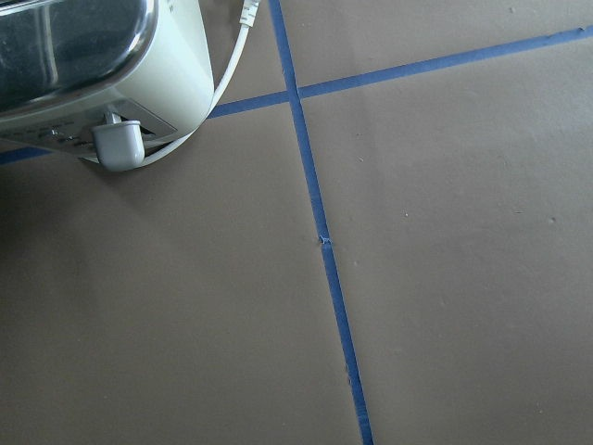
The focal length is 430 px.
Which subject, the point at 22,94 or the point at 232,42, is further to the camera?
the point at 232,42

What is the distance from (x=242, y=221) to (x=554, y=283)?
11.30 inches

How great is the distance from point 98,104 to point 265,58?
0.626ft

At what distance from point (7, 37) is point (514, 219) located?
389mm

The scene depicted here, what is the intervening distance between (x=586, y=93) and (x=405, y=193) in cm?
18.5

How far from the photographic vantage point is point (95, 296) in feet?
1.268

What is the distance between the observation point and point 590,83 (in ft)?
1.256

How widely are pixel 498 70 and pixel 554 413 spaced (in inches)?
12.36

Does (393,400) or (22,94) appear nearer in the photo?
(22,94)

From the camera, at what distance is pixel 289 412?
1.283 ft

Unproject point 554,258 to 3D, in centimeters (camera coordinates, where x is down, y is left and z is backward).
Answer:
(3.0, -23.2, -38.8)

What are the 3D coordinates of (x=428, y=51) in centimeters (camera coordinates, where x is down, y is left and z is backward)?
(-15.4, -11.7, -38.2)

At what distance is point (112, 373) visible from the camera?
15.31 inches

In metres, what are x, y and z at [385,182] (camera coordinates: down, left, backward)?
(-0.038, -0.080, -0.386)

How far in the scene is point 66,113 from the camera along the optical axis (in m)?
0.225

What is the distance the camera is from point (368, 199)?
386mm

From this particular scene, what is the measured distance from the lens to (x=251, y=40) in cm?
38.0

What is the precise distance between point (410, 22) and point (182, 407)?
0.400 m

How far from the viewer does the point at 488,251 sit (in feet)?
1.272

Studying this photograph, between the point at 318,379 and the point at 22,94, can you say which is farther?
the point at 318,379

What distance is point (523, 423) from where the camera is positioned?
1.286 ft
